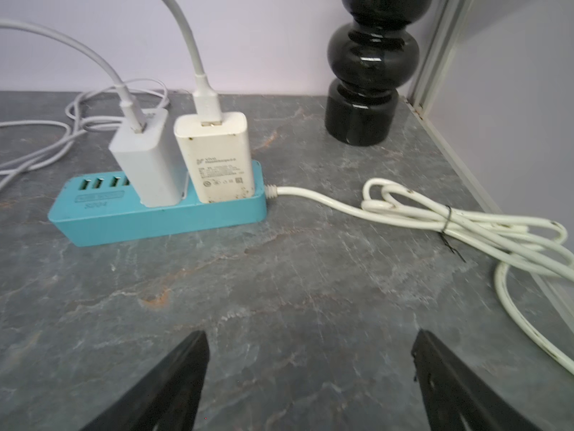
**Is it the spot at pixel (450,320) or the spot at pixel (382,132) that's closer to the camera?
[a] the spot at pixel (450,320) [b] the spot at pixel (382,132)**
a

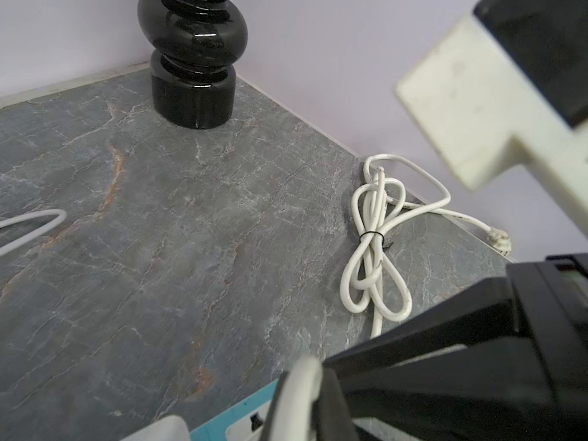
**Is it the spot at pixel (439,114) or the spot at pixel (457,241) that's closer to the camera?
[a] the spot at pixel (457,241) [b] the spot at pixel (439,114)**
b

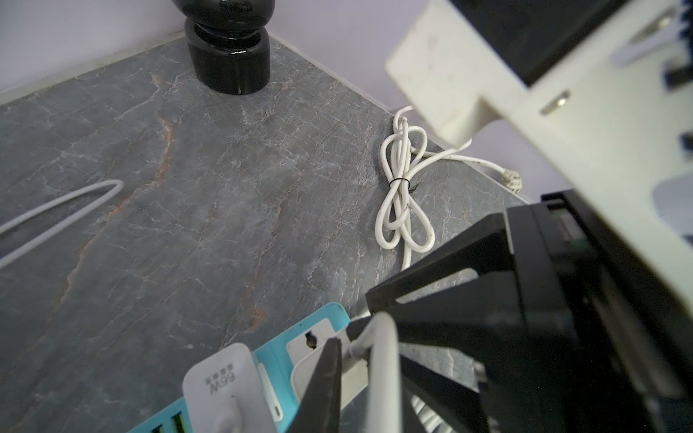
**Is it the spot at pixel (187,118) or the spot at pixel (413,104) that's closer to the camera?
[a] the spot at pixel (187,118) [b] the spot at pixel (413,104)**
b

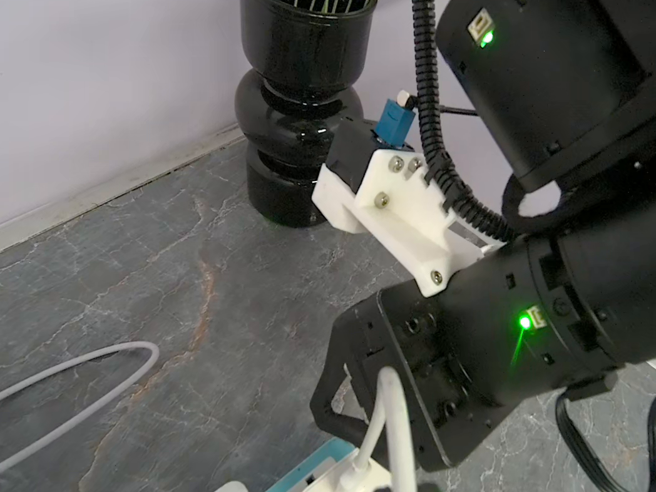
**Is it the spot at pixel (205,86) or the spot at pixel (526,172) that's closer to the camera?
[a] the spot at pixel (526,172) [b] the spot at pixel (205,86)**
a

